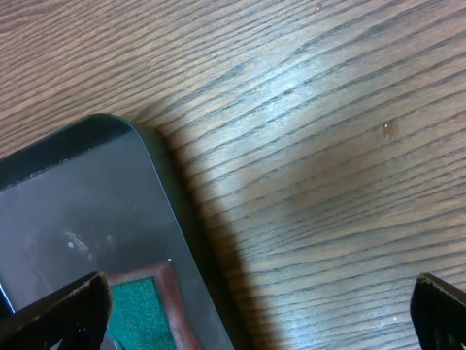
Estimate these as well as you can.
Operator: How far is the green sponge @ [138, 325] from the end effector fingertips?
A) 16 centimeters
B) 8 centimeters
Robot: A
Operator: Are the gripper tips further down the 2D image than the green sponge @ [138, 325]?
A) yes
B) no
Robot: B
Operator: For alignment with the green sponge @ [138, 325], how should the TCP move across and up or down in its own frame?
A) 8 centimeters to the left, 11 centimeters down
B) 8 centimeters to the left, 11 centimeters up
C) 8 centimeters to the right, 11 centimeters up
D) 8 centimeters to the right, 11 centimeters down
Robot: A
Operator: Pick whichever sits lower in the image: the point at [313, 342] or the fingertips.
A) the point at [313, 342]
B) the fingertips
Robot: A
